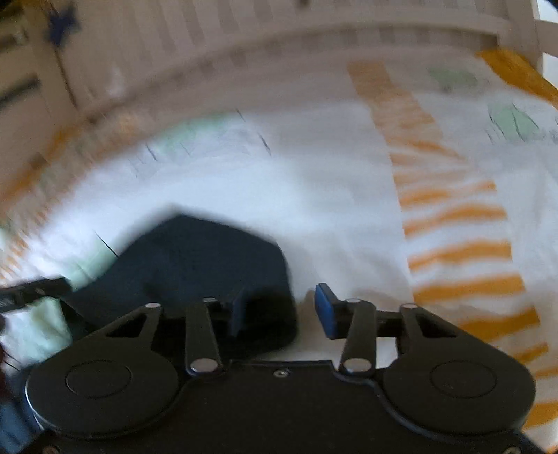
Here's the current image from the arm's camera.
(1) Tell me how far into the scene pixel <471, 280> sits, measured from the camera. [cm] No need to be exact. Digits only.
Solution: 14
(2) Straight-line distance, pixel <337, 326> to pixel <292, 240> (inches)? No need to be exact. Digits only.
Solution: 5
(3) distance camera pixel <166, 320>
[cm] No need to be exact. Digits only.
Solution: 8
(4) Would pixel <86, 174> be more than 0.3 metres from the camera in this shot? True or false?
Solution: true
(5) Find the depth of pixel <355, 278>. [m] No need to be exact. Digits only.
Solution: 0.18
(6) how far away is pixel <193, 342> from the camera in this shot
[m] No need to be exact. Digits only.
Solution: 0.07
